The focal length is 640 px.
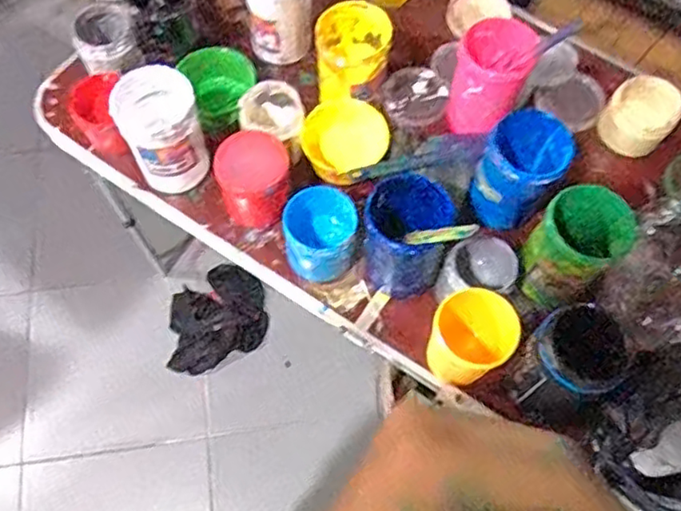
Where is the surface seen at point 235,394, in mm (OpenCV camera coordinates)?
(-234, 308, 1421)

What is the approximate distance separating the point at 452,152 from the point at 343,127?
17.3 centimetres

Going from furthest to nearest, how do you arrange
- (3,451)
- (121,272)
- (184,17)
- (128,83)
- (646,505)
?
(121,272), (3,451), (184,17), (128,83), (646,505)

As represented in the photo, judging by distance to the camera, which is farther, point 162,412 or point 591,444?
point 162,412

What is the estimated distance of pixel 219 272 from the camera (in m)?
1.498

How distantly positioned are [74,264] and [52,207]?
0.191 metres

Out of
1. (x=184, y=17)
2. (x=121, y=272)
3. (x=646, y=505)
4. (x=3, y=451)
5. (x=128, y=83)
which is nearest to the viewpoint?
(x=646, y=505)

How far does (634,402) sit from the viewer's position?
61.8 centimetres

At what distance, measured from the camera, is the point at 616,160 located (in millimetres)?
932

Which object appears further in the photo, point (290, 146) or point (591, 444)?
point (290, 146)

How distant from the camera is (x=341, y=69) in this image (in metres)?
0.836

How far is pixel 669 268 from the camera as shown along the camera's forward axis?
2.594ft

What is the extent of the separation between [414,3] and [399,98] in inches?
8.07

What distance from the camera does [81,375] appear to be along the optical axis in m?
1.444

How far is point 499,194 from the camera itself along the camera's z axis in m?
0.798

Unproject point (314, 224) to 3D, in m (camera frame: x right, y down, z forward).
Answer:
(-0.033, -0.039, 0.806)

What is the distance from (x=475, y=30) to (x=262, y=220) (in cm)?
36.9

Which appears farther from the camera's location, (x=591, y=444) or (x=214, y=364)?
(x=214, y=364)

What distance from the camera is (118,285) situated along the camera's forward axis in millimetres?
1508

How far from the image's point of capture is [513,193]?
804 mm

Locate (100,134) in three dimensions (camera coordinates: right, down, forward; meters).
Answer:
(-0.324, -0.163, 0.862)

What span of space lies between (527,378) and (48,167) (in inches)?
54.50

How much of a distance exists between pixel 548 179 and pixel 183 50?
524 mm
